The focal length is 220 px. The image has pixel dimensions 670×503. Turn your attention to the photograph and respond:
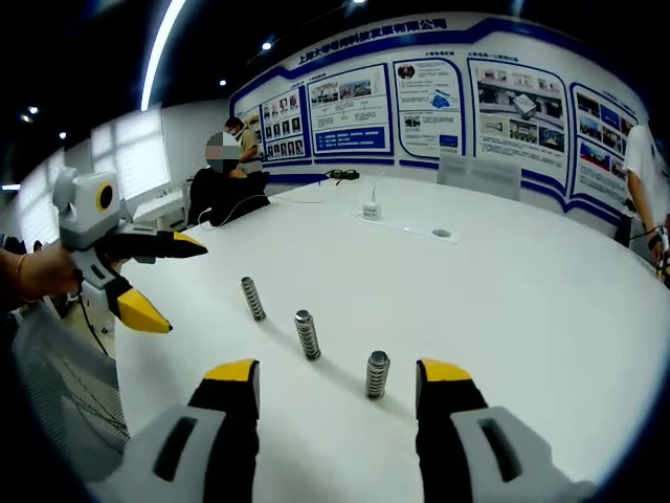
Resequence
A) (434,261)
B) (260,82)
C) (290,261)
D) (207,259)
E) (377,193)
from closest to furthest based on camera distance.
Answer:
(434,261) < (290,261) < (207,259) < (377,193) < (260,82)

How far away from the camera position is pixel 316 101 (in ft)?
7.581

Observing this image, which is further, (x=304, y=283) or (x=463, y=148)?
(x=463, y=148)

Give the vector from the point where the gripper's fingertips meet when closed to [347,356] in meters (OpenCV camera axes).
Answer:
(0.004, 0.034, 0.075)

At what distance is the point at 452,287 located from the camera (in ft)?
0.907

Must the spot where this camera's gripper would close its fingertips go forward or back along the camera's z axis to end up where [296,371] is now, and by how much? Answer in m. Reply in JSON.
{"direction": "forward", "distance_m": 0.062}

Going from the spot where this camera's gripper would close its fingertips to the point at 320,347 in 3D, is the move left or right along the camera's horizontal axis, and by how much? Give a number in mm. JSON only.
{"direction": "left", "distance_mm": 23}

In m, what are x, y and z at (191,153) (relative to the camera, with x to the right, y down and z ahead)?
(-2.959, -2.108, 3.293)

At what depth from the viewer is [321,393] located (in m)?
0.166

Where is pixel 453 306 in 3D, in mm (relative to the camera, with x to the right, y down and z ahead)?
(143, 59, 243)

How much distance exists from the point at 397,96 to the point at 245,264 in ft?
7.416

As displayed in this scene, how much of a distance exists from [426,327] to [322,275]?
17.0 cm

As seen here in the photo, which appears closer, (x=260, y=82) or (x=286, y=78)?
(x=286, y=78)

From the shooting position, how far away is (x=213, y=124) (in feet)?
11.211

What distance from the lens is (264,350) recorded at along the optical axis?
0.690 ft

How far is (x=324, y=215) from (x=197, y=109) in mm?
4753

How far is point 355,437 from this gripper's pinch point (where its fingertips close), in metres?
0.075

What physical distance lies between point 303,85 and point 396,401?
10.888 ft

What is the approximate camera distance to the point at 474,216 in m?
0.523

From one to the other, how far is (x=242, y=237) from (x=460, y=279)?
46.8 centimetres

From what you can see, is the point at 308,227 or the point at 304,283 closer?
the point at 304,283

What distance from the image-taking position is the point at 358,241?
1.384 ft

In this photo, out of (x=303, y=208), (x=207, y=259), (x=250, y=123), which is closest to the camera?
(x=207, y=259)

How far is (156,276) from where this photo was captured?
1.190ft

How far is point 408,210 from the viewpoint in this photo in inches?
22.59

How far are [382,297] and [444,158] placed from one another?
38.74 inches

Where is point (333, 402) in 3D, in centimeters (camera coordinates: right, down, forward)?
(-0.5, 12.1, 15.7)
